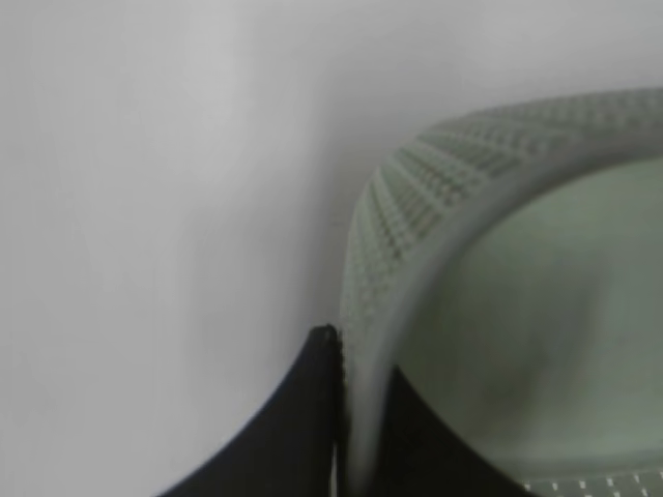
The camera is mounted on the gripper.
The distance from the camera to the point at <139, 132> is 21 centimetres.
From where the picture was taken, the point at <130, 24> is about 19 centimetres away.
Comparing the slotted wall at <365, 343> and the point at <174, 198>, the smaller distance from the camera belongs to the slotted wall at <365, 343>.
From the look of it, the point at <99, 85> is 20 centimetres from the camera.
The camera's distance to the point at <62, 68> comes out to 20 centimetres.
